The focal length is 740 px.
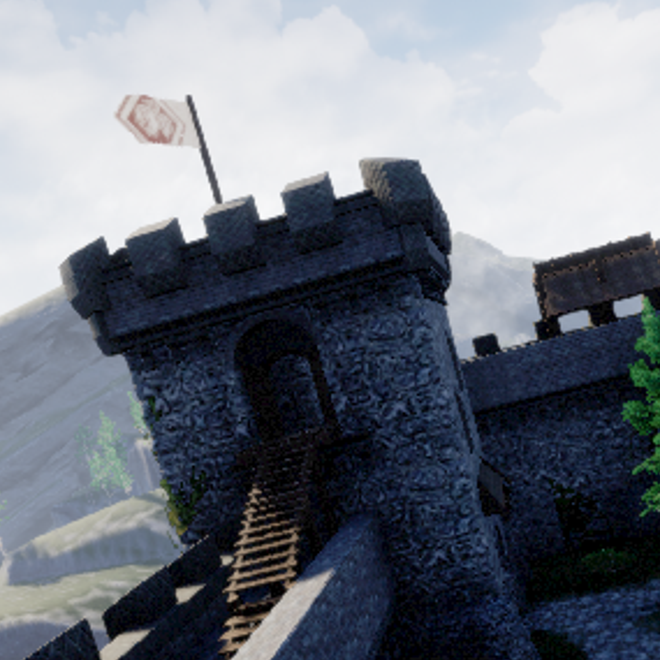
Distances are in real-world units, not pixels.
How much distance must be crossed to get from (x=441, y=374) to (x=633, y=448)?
16.8 meters

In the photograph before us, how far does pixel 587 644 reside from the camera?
23370 millimetres

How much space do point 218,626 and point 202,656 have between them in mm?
2096

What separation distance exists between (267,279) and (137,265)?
3.93 meters

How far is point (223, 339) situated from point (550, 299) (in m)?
18.4

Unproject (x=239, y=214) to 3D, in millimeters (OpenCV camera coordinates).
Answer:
(-2517, -3321, 23458)

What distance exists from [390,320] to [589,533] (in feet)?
63.6

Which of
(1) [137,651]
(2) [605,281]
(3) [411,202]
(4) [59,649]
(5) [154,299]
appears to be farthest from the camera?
(2) [605,281]

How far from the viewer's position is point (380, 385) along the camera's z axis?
23441mm

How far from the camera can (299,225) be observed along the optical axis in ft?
75.6

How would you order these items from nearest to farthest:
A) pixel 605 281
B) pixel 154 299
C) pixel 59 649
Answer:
pixel 59 649 → pixel 154 299 → pixel 605 281

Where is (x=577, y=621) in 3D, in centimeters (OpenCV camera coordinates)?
(929, 1094, 2566)

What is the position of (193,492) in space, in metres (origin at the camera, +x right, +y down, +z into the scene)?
(-4.37, 5.44, 24.86)

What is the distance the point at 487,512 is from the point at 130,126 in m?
16.3

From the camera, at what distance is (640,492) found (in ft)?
112

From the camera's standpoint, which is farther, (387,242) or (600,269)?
(600,269)

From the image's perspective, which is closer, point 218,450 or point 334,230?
point 334,230

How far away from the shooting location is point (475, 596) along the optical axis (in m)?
22.7

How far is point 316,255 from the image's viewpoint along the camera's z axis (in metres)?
23.4

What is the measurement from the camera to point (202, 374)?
24.8 metres

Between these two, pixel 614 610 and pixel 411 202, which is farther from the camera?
pixel 614 610

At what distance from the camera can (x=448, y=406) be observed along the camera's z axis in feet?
76.0

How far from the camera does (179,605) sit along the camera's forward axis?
1836 cm
